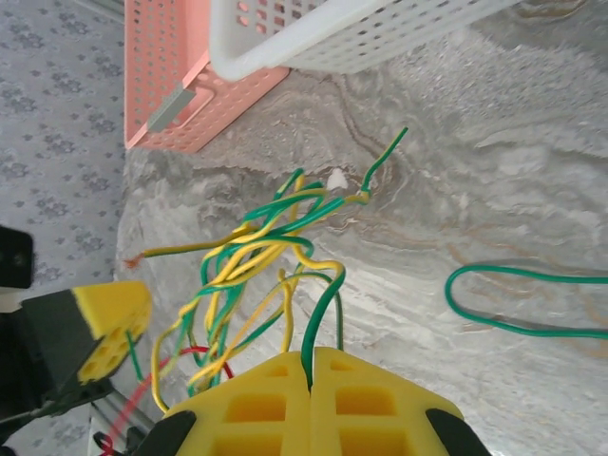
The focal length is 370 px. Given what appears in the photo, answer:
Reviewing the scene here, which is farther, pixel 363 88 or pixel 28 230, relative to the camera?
pixel 28 230

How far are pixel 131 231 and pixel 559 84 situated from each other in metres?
0.606

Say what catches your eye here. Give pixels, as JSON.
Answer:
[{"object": "separate green strand", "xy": [448, 291]}]

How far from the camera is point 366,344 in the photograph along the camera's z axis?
0.853 ft

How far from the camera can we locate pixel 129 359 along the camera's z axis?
1.876 feet

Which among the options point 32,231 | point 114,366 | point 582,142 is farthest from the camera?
point 32,231

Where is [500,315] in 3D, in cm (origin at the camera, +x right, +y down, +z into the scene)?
(10.5, 4.7, 19.9)

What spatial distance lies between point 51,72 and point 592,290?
829 millimetres

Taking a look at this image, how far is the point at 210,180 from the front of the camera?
0.442 m

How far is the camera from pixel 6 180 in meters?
0.612

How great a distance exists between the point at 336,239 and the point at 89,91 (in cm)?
66.1

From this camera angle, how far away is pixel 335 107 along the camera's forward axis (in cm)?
30.4

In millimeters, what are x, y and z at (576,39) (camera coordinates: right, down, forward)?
(137, -96, 186)

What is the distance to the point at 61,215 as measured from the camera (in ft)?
2.183

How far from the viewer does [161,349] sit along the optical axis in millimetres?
493

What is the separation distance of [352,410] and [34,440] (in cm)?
79.7

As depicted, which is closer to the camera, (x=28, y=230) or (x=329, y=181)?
(x=329, y=181)

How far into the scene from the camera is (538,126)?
0.195 metres
